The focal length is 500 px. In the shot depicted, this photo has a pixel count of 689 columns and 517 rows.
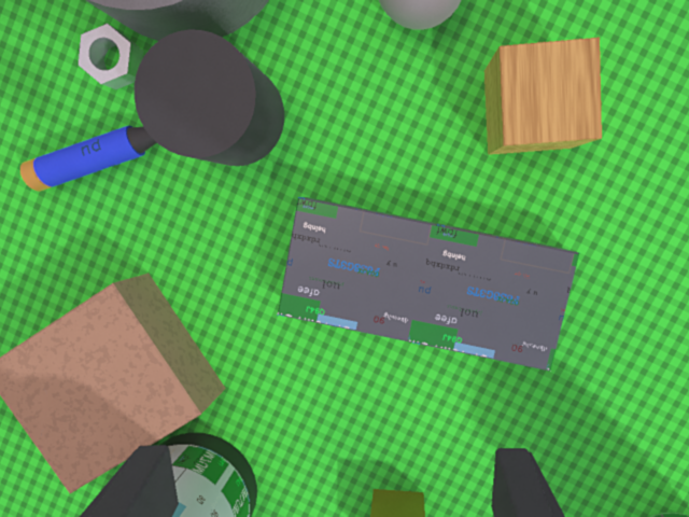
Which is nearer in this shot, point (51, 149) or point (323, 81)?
point (323, 81)

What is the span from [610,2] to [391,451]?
0.864ft

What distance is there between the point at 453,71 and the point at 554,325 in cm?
13.8

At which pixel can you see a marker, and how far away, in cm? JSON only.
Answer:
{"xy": [86, 157], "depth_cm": 26.7}

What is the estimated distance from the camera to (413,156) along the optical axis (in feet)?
0.859

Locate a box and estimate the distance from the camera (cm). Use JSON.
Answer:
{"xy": [426, 282], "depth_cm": 24.4}

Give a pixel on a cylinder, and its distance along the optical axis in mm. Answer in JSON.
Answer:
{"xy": [207, 100], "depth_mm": 219}

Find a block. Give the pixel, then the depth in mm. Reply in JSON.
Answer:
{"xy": [544, 96], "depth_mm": 211}

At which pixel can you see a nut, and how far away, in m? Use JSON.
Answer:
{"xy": [98, 52], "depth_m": 0.270}

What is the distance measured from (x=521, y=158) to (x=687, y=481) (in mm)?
200

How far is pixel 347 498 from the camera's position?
0.946ft

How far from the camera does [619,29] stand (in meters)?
0.242

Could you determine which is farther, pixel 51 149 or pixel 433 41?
pixel 51 149

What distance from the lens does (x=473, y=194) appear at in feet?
0.854

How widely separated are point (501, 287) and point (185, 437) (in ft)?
0.633

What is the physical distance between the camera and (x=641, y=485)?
267 mm

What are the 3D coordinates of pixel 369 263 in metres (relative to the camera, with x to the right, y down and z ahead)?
(0.013, 0.002, 0.246)

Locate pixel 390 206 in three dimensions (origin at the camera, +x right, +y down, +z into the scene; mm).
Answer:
(25, -28, 266)

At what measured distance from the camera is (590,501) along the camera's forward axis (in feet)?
0.890

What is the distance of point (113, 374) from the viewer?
25.7cm

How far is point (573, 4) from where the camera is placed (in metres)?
0.244
